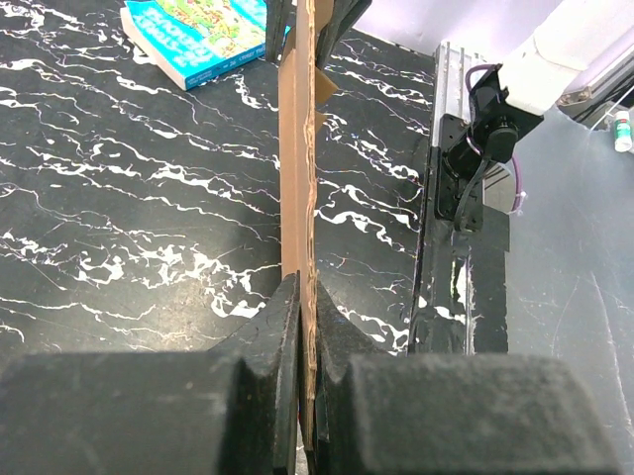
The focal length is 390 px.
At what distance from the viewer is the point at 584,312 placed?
0.52m

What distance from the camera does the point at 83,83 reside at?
1.542 ft

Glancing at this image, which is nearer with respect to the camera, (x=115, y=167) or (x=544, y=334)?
(x=115, y=167)

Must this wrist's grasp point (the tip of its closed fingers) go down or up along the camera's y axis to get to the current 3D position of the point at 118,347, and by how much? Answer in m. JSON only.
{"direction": "down", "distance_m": 0.080}

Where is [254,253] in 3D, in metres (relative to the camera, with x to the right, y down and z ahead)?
(-0.061, 0.015, 0.429)

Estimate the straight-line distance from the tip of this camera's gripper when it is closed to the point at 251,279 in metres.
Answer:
0.27

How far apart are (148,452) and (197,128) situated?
1.633ft

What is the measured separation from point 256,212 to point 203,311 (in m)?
0.13

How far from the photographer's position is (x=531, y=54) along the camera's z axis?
0.40 m

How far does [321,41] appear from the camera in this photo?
0.26m

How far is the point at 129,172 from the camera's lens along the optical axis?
43.3 cm

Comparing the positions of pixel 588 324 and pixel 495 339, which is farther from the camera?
pixel 588 324

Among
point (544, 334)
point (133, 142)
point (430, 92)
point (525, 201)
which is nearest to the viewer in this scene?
point (133, 142)

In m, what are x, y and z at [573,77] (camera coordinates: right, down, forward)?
(0.273, -0.169, 0.398)

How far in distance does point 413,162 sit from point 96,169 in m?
0.41

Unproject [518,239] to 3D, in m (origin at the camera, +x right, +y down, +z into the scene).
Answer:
(0.293, 0.000, 0.542)

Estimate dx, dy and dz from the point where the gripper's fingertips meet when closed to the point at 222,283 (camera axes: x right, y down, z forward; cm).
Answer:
(-8.9, 2.6, 25.5)

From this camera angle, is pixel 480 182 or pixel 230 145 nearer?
pixel 230 145

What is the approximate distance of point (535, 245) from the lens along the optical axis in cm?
54.5

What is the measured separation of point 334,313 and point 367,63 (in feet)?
2.01

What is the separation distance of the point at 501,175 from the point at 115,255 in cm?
54.3

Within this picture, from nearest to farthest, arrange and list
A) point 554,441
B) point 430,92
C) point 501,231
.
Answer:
1. point 554,441
2. point 501,231
3. point 430,92

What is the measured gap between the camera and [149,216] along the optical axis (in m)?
0.42

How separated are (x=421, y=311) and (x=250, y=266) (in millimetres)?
205

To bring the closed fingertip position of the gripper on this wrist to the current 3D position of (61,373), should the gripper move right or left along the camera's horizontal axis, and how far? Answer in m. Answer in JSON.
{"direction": "left", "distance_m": 0.019}

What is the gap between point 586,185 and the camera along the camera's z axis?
63.8 centimetres

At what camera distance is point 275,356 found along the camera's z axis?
76 mm
